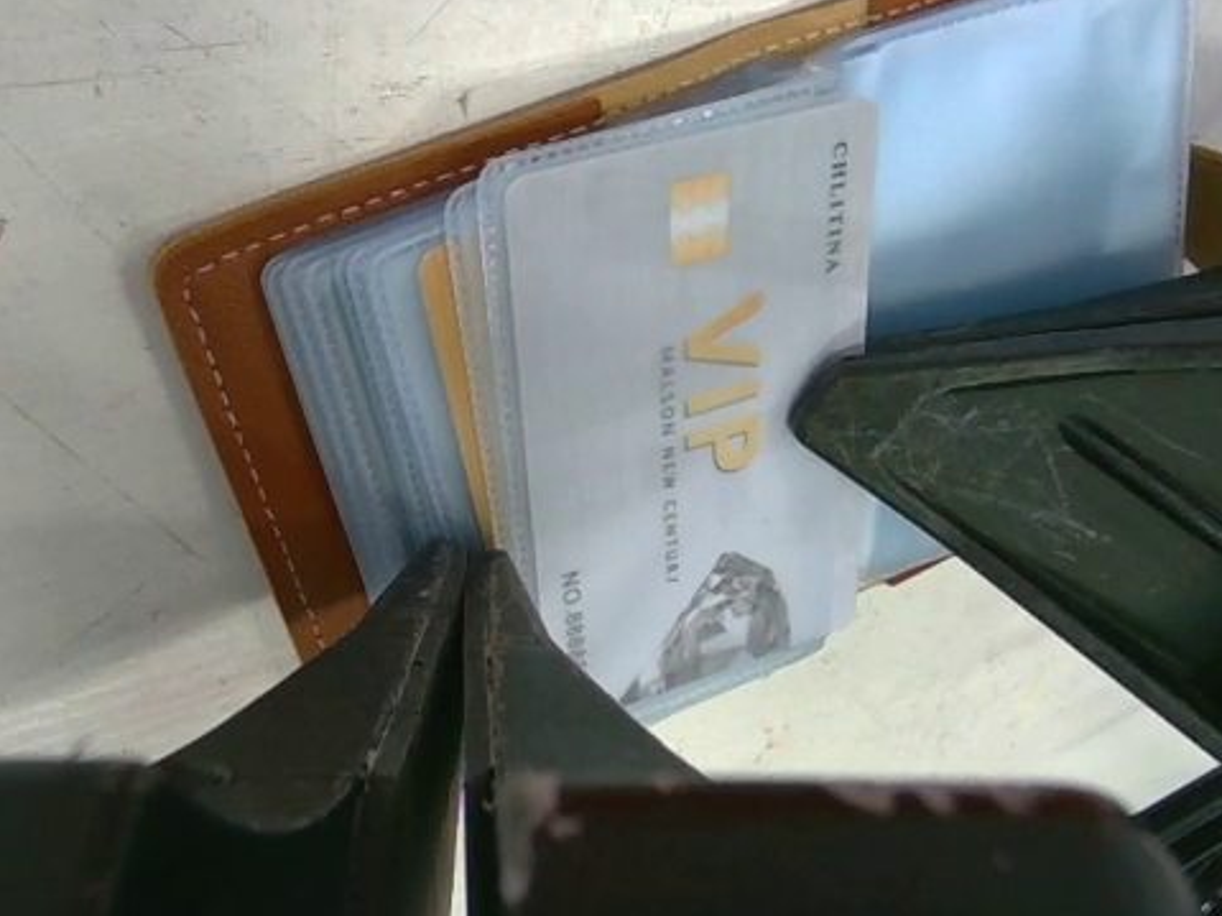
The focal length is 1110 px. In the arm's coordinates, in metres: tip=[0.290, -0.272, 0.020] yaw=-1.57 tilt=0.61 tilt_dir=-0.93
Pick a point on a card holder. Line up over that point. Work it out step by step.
Card holder: pixel (223, 417)
Where the gripper would land: (421, 518)
Gap right in the picture ≈ -0.026 m
Gap up in the picture ≈ 0.025 m
Picture right, in the arm's axes = (cos(yaw), sin(yaw)) = (cos(-1.57), sin(-1.57)) = (0.001, -1.000)
Picture up, in the arm's axes = (-sin(yaw), cos(yaw)) = (1.000, 0.001)
Move = gap right × picture right + gap up × picture up = -0.026 × (0.001, -1.000) + 0.025 × (1.000, 0.001) = (0.025, 0.026) m
Target = tip + move = (0.290, -0.272) + (0.025, 0.026) = (0.315, -0.246) m
Length of the move = √(0.025² + 0.026²) = 0.036 m
Lined up to begin with (within 0.02 m)? 0.036 ≥ 0.02, so no
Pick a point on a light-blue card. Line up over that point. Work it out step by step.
Light-blue card: pixel (677, 363)
Where the gripper would land: (421, 518)
Gap right in the picture ≈ 0.031 m
Gap up in the picture ≈ 0.025 m
Picture right, in the arm's axes = (cos(yaw), sin(yaw)) = (cos(-1.57), sin(-1.57)) = (0.001, -1.000)
Picture up, in the arm's axes = (-sin(yaw), cos(yaw)) = (1.000, 0.001)
Move = gap right × picture right + gap up × picture up = 0.031 × (0.001, -1.000) + 0.025 × (1.000, 0.001) = (0.025, -0.031) m
Target = tip + move = (0.290, -0.272) + (0.025, -0.031) = (0.315, -0.303) m
Length of the move = √(0.025² + (-0.031)²) = 0.040 m
Lined up to begin with (within 0.02 m)? 0.040 ≥ 0.02, so no
